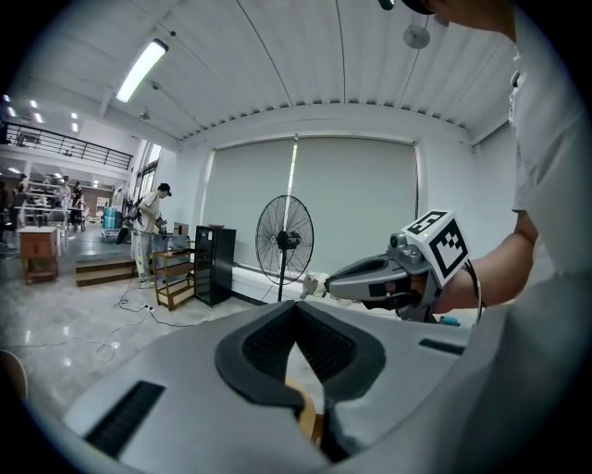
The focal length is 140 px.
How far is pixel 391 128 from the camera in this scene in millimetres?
1372

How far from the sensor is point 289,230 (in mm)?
1274

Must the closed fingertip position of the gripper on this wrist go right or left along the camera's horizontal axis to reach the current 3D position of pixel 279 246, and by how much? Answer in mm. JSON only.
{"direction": "left", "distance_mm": 135}

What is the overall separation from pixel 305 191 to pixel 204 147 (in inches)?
90.85

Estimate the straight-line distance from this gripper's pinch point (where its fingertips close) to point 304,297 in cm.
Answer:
167.0

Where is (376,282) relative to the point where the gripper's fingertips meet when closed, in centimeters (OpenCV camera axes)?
(9.2, 0.9, 4.0)

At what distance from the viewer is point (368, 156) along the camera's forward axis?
1669 millimetres

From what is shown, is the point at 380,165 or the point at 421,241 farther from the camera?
the point at 380,165

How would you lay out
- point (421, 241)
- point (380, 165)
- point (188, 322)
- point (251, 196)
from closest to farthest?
point (421, 241) < point (188, 322) < point (380, 165) < point (251, 196)

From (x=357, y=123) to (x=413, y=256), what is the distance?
213.9cm

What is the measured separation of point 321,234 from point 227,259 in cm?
134.3

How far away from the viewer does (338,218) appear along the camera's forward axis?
69.88 inches

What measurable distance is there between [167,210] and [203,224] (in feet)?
3.98

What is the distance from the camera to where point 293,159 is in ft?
6.47

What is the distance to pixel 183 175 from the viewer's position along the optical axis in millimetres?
2435

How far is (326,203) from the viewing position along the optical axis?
181.9 cm

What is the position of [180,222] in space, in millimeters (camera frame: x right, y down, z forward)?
(-2301, -182, 2394)

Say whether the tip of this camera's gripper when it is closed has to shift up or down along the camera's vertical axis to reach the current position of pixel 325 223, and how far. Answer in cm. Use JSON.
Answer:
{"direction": "up", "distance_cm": 16.0}

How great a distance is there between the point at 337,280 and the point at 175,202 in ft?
11.69

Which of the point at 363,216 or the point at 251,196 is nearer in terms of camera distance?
the point at 363,216

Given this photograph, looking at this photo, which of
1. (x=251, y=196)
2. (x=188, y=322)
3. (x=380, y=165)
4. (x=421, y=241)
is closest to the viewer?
(x=421, y=241)

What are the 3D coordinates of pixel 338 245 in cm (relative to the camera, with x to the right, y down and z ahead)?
(57.5, 18.4, 176.3)

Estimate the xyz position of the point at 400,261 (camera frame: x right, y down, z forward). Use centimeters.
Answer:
(14.3, 4.0, 16.0)

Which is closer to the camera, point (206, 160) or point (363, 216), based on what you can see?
point (363, 216)

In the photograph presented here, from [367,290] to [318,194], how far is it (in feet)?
5.94

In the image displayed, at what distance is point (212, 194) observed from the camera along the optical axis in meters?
2.39

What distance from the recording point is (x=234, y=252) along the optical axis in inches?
87.40
